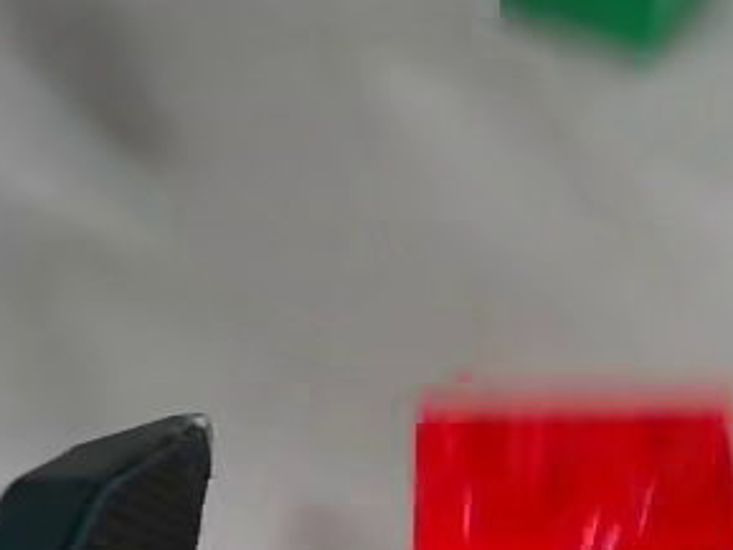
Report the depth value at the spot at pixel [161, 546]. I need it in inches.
It's 3.4 in away.

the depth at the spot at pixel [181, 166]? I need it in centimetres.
Roughly 17.0 cm.

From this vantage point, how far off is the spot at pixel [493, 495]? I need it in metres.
Somewhere near 0.099 m.

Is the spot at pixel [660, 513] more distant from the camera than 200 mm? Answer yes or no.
no

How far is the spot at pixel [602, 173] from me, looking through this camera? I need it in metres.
About 0.162 m from the camera.

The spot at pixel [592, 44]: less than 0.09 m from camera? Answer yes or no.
no

